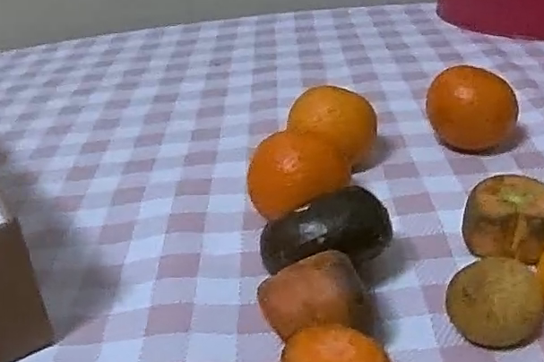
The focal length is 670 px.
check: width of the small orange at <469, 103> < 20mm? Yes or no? no
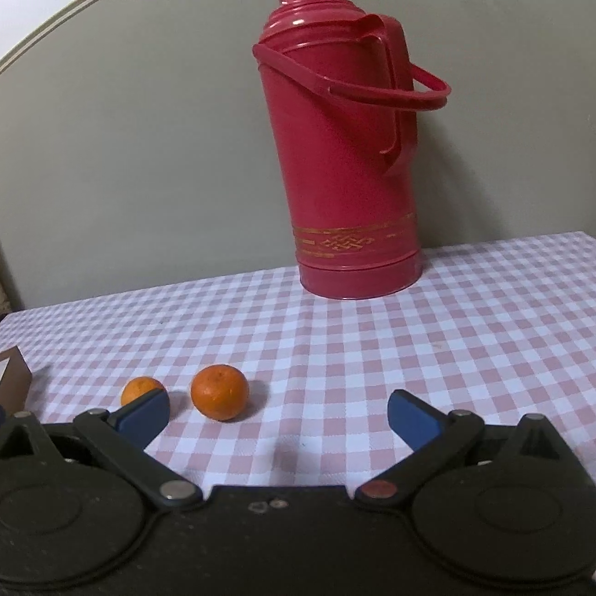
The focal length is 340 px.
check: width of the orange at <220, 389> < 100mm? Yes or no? yes
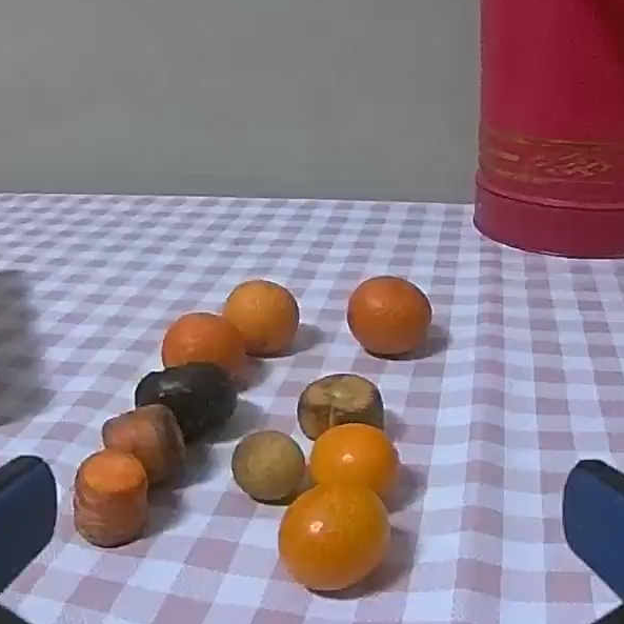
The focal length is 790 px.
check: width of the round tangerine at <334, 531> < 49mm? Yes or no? yes
